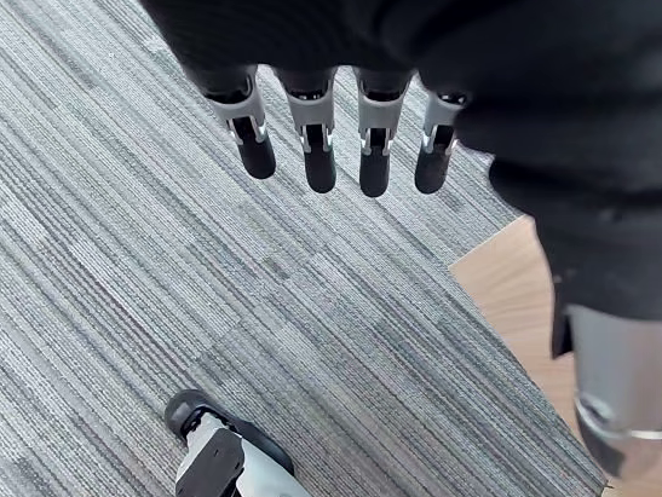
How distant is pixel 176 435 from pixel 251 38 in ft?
1.761

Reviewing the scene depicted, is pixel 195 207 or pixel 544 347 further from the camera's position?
pixel 195 207

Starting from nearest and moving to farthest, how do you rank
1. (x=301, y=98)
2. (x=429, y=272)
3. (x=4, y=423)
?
(x=301, y=98), (x=4, y=423), (x=429, y=272)

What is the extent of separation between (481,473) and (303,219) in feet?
1.571

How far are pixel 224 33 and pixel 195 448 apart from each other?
404 millimetres

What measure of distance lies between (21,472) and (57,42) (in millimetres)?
662

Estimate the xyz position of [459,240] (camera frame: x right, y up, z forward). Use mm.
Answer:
(239, 16, 665)

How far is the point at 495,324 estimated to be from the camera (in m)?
0.541

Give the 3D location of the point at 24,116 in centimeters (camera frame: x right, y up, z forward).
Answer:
(-47.5, 20.5, 61.6)

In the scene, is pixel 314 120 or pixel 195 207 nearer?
pixel 314 120

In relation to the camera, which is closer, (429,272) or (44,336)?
(44,336)

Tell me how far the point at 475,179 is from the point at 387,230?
0.755 ft

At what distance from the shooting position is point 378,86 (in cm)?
11.4

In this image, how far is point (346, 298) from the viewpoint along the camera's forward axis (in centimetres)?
59.0

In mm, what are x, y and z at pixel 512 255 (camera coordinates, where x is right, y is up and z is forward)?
(228, -9, 443)

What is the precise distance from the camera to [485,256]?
1.596 feet

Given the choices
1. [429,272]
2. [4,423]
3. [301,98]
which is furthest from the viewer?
[429,272]

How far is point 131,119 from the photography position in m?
0.644

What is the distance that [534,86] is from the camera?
4.3 cm

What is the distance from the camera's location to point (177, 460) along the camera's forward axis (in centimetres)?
48.0

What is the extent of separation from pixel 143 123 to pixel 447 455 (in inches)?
28.03

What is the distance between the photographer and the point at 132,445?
1.573 feet

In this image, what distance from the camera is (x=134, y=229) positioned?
1.899ft
